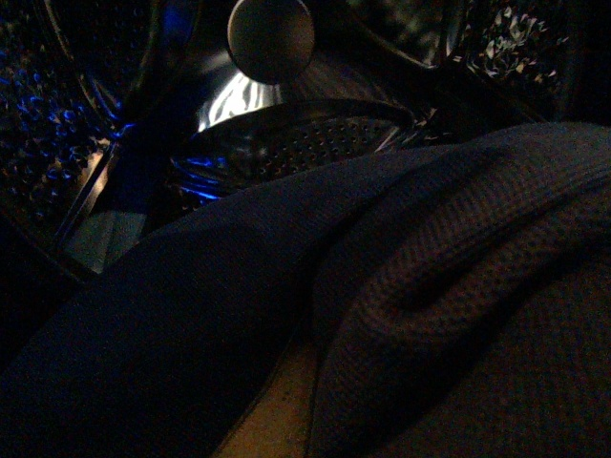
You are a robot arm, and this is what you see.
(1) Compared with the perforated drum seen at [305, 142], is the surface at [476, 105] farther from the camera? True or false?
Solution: false
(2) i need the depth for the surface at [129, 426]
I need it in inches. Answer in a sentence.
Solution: The distance from the camera to the surface at [129, 426] is 3.1 in.
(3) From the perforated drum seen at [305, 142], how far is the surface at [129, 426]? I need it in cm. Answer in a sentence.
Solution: The vector from the perforated drum seen at [305, 142] to the surface at [129, 426] has a length of 50.4 cm.
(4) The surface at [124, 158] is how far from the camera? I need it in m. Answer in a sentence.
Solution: In camera coordinates, the surface at [124, 158] has a depth of 0.475 m.
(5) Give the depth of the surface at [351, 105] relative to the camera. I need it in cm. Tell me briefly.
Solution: The depth of the surface at [351, 105] is 52.6 cm.
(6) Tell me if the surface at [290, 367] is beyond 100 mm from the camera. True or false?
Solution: false
